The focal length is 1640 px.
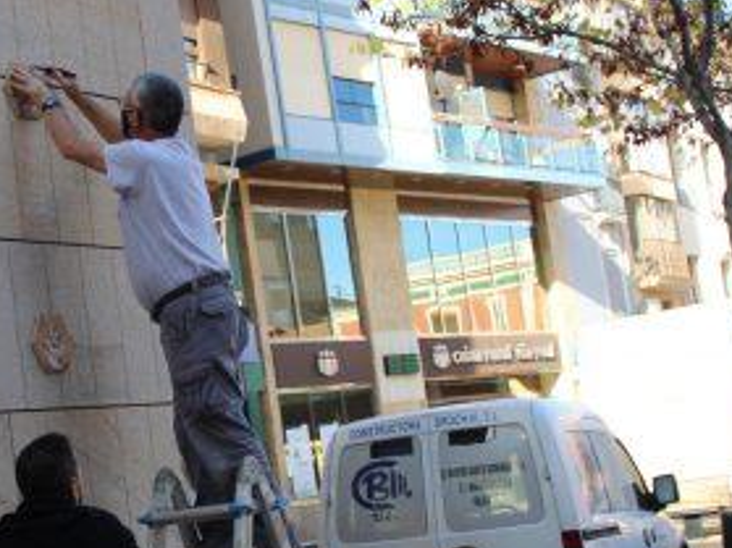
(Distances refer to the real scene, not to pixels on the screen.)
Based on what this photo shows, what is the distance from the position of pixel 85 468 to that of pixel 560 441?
5662 mm

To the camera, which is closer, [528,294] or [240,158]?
[240,158]

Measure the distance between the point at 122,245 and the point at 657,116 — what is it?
8844 millimetres

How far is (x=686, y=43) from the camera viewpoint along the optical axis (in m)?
11.0

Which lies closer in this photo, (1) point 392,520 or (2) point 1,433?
(2) point 1,433

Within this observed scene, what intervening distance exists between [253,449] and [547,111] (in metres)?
36.1

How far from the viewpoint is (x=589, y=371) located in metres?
31.7

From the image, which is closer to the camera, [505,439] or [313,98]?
[505,439]

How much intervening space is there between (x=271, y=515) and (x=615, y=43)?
25.6ft

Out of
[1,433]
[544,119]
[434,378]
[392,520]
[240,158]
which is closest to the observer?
[1,433]

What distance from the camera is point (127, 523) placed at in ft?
20.5

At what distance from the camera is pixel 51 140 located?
6.43 meters

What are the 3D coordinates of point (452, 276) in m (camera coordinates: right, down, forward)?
(1.87, 0.06, 36.55)

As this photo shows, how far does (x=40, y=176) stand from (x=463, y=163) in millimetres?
29537

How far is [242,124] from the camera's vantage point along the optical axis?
1114 inches

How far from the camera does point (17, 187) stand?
621 centimetres

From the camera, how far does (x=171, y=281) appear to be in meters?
5.91

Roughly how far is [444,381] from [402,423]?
2403 cm

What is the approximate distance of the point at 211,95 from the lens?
27834 mm

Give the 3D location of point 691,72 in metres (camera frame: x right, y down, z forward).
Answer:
(2.10, -1.31, 11.09)

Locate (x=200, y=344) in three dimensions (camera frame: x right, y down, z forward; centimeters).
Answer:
(-58, 25, 577)

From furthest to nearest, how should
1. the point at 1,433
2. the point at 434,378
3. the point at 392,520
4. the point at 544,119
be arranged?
the point at 544,119 → the point at 434,378 → the point at 392,520 → the point at 1,433

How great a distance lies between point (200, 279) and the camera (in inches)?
233
